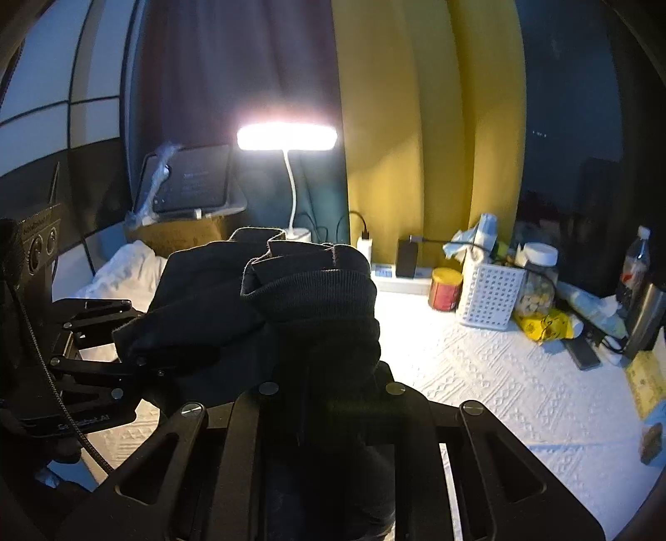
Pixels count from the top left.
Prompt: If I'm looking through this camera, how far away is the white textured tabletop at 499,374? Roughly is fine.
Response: Somewhere near 0.28 meters.

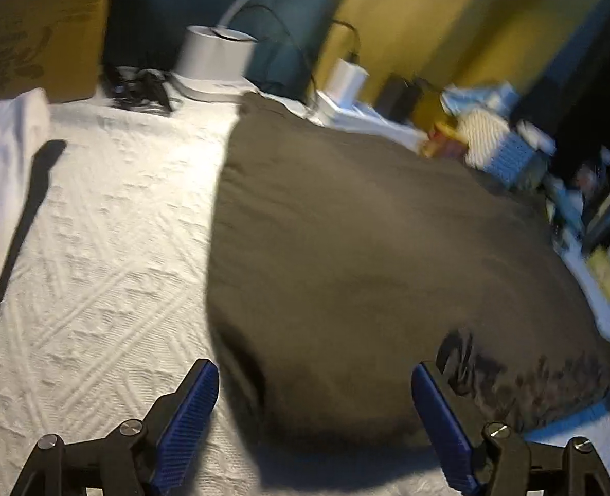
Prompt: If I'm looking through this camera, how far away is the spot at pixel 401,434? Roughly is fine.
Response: Somewhere near 0.12 meters.

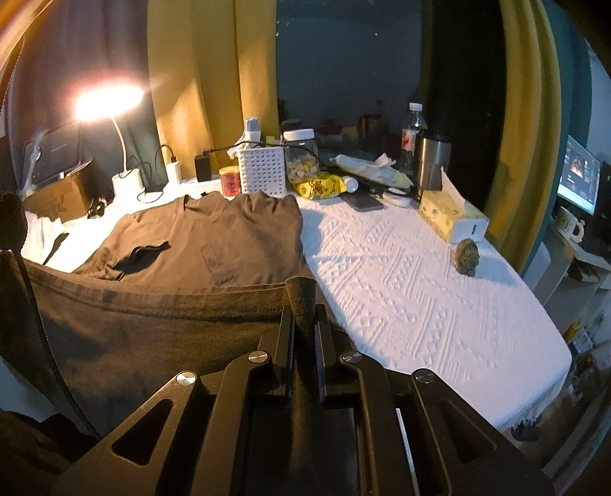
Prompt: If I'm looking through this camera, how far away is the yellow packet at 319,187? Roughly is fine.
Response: Somewhere near 0.47 meters.

